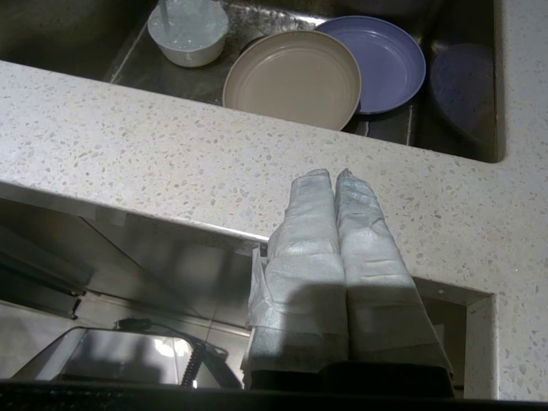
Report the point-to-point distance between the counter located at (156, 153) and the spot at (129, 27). Approx. 42.6 centimeters.
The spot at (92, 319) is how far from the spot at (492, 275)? Approx. 99.0 centimeters.
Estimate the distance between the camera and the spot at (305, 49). Approx. 52.7 centimeters.
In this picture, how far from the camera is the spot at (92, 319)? Approx. 96.7 centimeters.
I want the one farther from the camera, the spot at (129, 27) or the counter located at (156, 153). The spot at (129, 27).
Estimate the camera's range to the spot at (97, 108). Approx. 27.9 centimeters.
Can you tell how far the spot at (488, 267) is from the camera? Approx. 22.4 centimeters.
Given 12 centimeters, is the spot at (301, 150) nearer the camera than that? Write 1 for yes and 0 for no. 0
